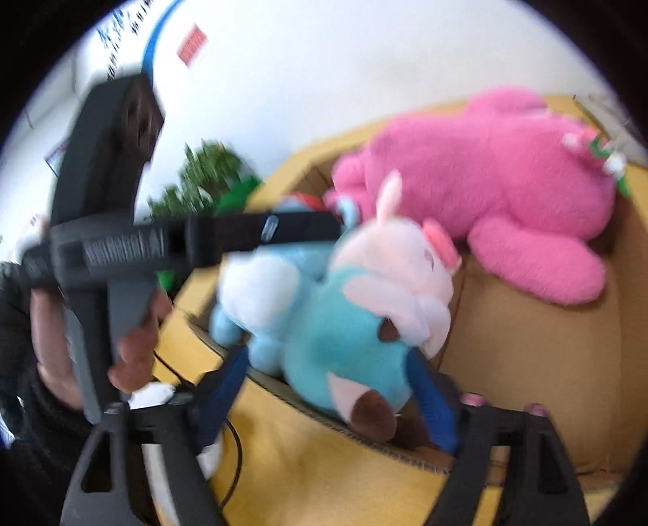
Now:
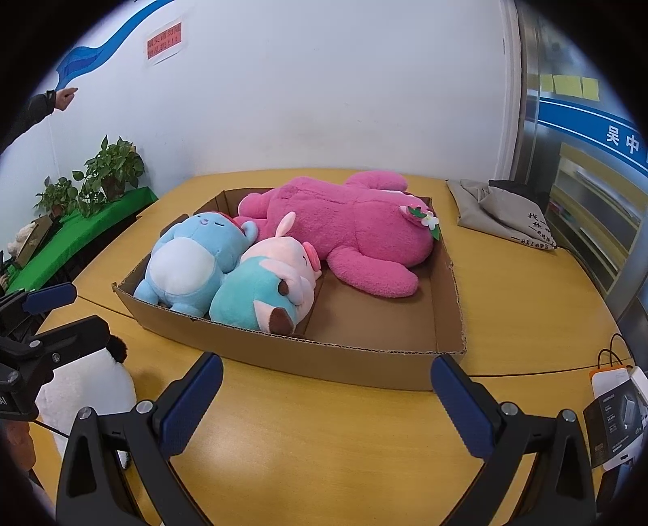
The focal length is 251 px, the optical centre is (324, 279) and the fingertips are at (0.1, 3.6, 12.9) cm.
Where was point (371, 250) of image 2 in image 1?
[533, 220]
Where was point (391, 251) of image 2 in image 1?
[564, 219]
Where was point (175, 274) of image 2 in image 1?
[246, 302]
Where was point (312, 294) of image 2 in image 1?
[445, 316]
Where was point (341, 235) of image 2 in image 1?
[482, 200]
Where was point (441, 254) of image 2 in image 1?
[632, 223]
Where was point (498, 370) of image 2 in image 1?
out of view
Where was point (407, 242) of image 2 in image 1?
[585, 202]
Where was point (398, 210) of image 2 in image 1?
[562, 145]
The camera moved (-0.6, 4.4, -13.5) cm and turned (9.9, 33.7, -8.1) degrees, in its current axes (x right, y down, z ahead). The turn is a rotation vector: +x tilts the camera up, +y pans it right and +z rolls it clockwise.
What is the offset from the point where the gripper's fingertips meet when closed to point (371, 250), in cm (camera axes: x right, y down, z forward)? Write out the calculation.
In image 1: (533, 220)
Lens distortion: too large to triangulate
Estimated depth ≈ 35.8 cm
Right of the camera = (x - centre x) × depth / focal length = (371 - 324) × 35.8 / 251 = 6.7 cm
Down from the camera = (y - centre y) × depth / focal length = (250 - 279) × 35.8 / 251 = -4.1 cm
From the fingertips = (right, down, depth) - fingertips = (6.7, -4.1, 35.8) - (0.1, 3.6, 12.9) = (6.6, -7.7, 22.9) cm
Would the fingertips close on that exact spot? no
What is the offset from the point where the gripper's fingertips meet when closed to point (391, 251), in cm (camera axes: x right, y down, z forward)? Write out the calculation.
In image 1: (564, 219)
Lens distortion: too large to triangulate
Estimated depth ≈ 34.8 cm
Right of the camera ≈ 9.5 cm
Down from the camera ≈ -4.1 cm
From the fingertips = (right, down, depth) - fingertips = (9.5, -4.1, 34.8) - (0.1, 3.6, 12.9) = (9.4, -7.7, 21.9) cm
Would the fingertips close on that exact spot? no
